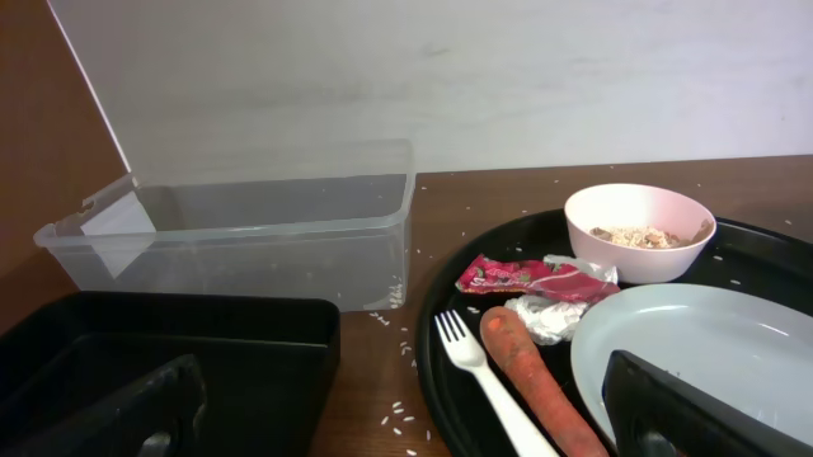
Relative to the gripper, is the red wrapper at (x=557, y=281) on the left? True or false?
false
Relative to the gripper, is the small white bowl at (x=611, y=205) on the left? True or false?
false
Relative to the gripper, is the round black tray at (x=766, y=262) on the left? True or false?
false
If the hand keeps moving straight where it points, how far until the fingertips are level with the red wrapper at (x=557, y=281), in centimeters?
21.7 cm
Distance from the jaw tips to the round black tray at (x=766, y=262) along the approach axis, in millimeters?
245 mm
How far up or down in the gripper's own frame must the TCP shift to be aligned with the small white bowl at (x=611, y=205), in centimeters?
8.9 cm down
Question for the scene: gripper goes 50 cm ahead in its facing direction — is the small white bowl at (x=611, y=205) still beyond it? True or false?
false
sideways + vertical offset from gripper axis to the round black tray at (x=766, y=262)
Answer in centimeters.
32.0 cm right; 11.5 cm down
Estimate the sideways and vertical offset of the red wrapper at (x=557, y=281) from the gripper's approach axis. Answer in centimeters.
12.3 cm right; 11.6 cm down
